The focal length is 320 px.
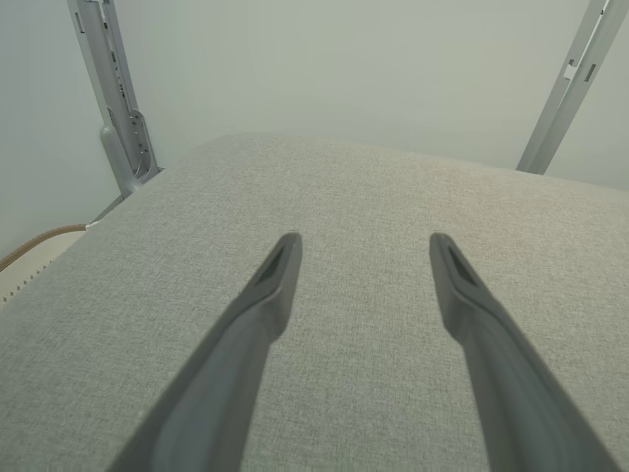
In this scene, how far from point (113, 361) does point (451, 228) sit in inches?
11.48

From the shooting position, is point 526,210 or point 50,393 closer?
point 50,393

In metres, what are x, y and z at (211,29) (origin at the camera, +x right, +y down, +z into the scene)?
(-0.222, -0.449, 0.697)

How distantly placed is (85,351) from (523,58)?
0.809 m

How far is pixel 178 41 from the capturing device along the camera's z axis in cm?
72.9

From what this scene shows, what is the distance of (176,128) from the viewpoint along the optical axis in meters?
0.873

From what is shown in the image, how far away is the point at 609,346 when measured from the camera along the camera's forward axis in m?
0.210

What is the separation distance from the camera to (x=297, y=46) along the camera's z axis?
67.9cm

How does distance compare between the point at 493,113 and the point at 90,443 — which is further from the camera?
the point at 493,113

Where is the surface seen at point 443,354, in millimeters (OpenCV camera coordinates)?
(88, 81, 210)

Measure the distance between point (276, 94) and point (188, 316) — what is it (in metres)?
0.648

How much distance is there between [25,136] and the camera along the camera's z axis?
1.847ft

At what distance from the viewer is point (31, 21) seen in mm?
531

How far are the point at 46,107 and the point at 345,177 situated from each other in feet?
1.892

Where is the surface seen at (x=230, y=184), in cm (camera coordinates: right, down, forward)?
(-9.2, -5.8, 36.8)

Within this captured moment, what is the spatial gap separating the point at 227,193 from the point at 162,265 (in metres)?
0.111

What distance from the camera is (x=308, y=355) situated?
8.39 inches

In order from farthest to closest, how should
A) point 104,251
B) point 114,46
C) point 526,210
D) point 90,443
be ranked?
1. point 114,46
2. point 526,210
3. point 104,251
4. point 90,443

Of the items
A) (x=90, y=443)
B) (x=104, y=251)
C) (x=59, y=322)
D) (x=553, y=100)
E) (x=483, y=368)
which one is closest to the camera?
(x=483, y=368)

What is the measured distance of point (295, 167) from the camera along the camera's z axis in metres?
0.400

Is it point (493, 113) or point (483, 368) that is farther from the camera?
point (493, 113)

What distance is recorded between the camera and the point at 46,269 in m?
0.292

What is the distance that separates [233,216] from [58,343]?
0.159 meters
